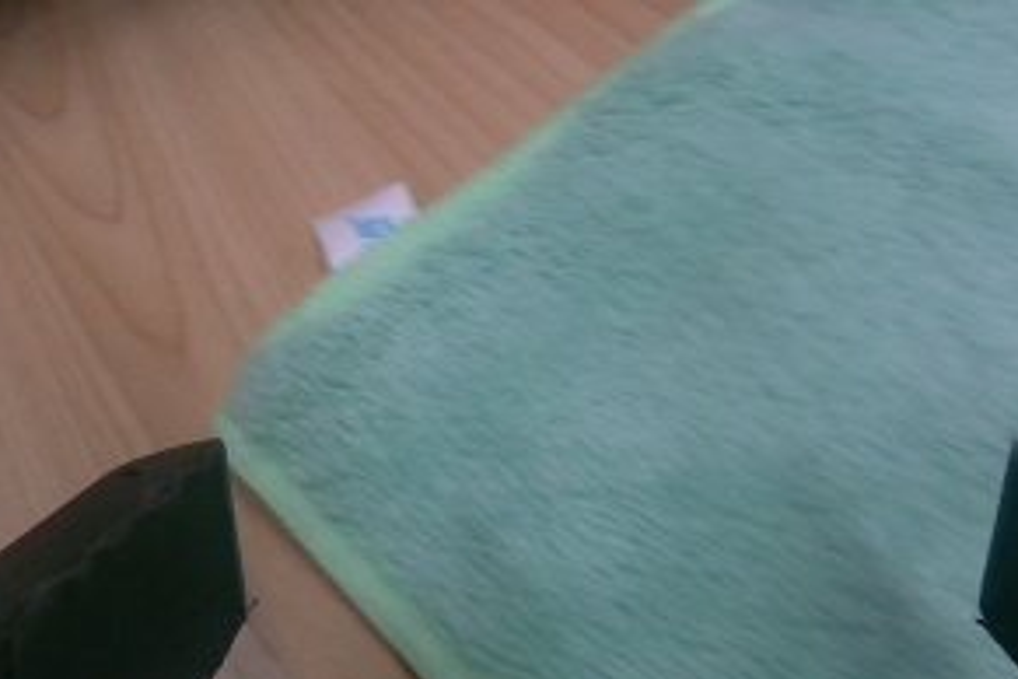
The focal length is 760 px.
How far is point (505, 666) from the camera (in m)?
0.117
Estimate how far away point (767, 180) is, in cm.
15.2
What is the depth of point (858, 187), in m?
0.150
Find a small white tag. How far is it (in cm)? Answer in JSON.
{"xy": [365, 218], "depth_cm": 15.7}
